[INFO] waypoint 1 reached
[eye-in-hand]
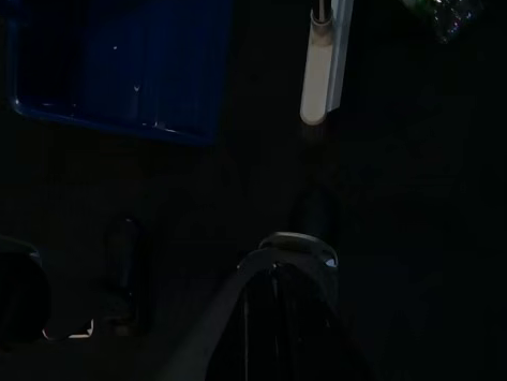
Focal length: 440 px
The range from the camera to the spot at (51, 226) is 0.739 m.
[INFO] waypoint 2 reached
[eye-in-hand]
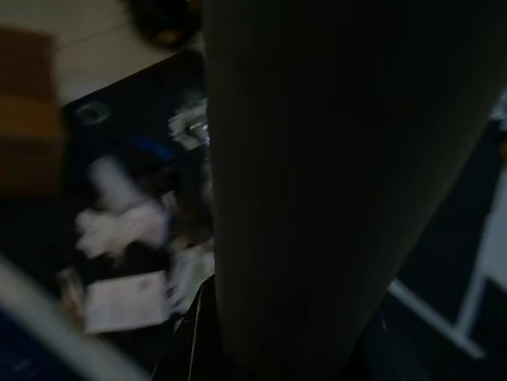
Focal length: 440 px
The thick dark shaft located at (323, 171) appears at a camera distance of 0.051 m.
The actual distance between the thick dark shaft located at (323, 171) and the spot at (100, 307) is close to 0.846 m.
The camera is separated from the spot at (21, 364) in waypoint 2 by 0.725 m.
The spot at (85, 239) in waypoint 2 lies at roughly 0.885 m from the camera.
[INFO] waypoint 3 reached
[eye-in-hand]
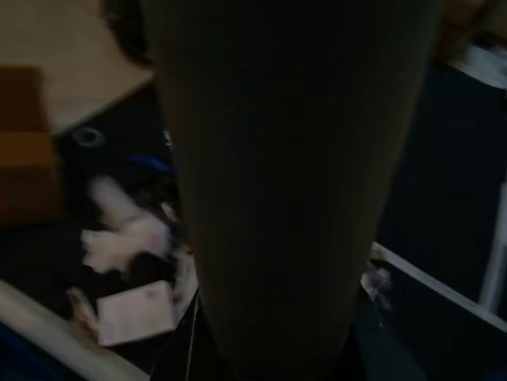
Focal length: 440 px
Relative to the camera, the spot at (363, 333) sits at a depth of 0.070 m.
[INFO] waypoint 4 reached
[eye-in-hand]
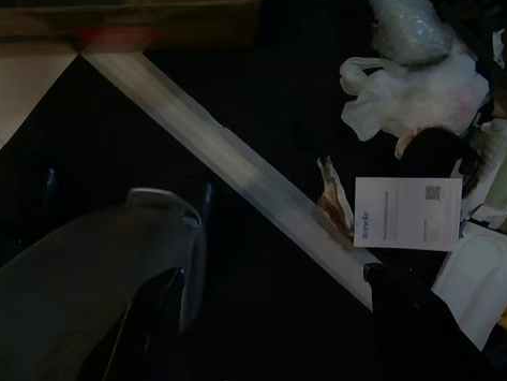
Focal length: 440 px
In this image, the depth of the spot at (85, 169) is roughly 0.642 m.
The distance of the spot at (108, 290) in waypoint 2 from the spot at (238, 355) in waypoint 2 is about 0.826 m.
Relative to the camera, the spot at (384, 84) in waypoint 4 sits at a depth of 0.600 m.
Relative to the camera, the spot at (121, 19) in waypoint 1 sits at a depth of 0.698 m.
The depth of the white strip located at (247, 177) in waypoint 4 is 0.652 m.
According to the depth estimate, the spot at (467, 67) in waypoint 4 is 0.575 m from the camera.
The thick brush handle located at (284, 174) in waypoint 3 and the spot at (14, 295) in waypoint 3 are 0.934 m apart.
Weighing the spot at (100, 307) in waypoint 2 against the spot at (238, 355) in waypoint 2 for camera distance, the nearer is the spot at (238, 355) in waypoint 2.
